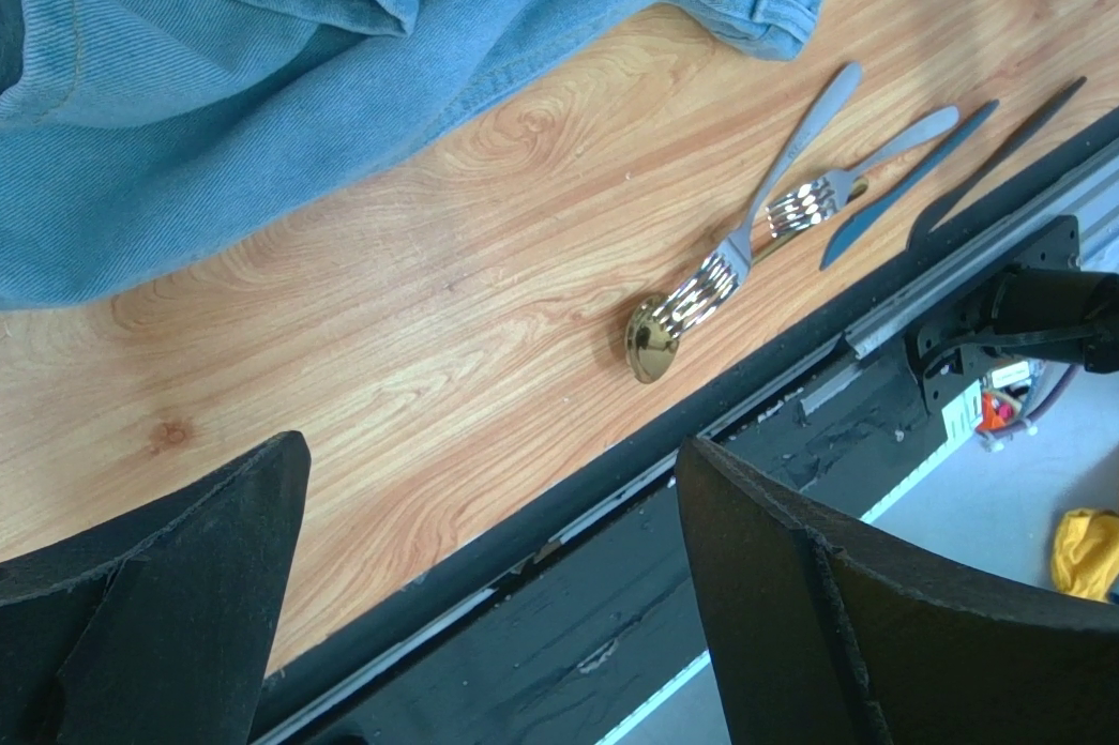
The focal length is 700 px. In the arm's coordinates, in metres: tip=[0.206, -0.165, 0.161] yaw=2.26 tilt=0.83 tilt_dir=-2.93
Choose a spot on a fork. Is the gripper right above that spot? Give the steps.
Fork: at (820, 197)
Going straight down, the gripper lands at: (323, 358)
Error right in the picture ≈ 0.277 m
Error up in the picture ≈ 0.076 m
Picture right, in the arm's axes = (cos(yaw), sin(yaw)) = (cos(2.26), sin(2.26)) = (-0.636, 0.772)
Picture up, in the arm's axes = (-sin(yaw), cos(yaw)) = (-0.772, -0.636)
Move = error right × picture right + error up × picture up = 0.277 × (-0.636, 0.772) + 0.076 × (-0.772, -0.636) = (-0.235, 0.166) m
Goal = tip + move = (0.206, -0.165) + (-0.235, 0.166) = (-0.029, 0.001) m
Distance to move = √((-0.235)² + 0.166²) = 0.288 m
Lined up (within 0.02 m)? 0.288 ≥ 0.02, so no
